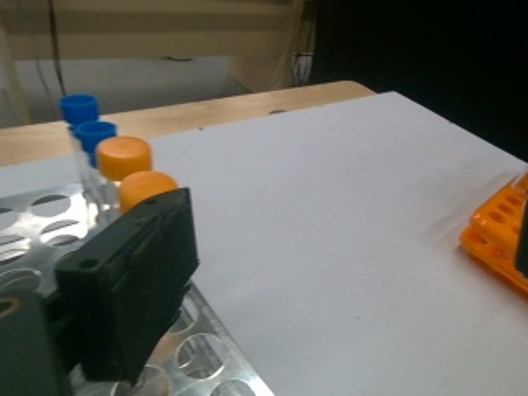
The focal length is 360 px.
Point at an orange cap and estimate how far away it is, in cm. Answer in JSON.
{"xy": [124, 157], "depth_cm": 14.5}
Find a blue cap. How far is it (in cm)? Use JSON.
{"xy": [78, 106], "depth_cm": 17.0}
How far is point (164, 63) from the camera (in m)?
2.235
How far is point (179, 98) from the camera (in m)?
1.900
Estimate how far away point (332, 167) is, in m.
0.419
